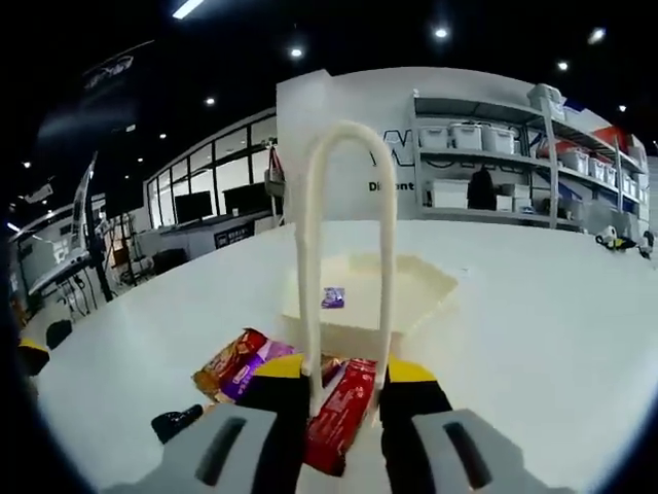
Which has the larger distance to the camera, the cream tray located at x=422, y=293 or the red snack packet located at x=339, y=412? the cream tray
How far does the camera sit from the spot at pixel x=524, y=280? 0.26 m
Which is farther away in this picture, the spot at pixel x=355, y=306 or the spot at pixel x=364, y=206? the spot at pixel x=364, y=206
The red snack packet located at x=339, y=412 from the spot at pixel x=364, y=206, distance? 2.52 m
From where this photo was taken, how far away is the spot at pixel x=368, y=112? 2.12 m
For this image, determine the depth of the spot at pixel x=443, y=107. 1.61 m
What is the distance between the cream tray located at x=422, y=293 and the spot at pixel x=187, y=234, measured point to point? 2.35 m
